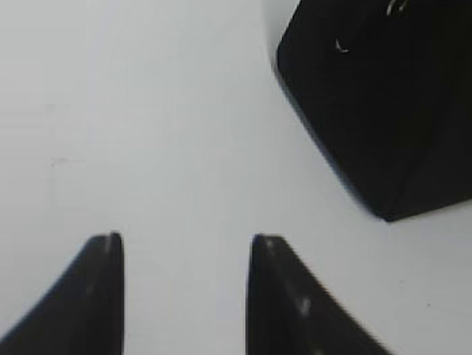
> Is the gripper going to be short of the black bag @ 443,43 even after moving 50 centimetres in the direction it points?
no
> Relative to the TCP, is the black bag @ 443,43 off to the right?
yes
